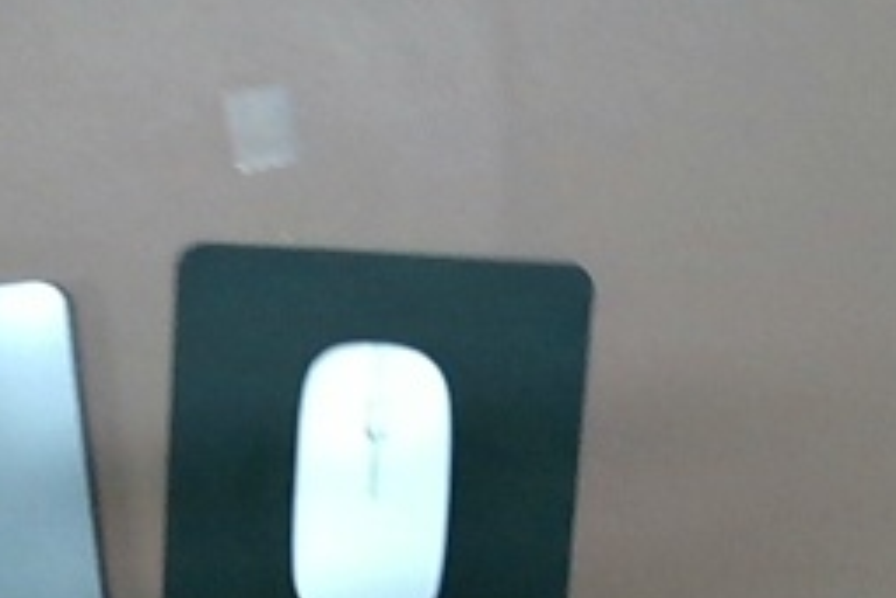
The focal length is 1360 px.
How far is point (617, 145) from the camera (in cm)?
52.7
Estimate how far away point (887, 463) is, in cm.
54.4
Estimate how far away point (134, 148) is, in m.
0.527
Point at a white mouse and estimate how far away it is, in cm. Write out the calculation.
Position in the image: (372, 494)
Endpoints: (297, 484), (451, 490)
Size in the image = √((451 − 297)² + (490 − 484)²) = 154 px
Physical size ≈ 6.1 cm
Depth = focal length × physical size / size in the image = 1360 × 6.1 / 154 = 53.9 cm
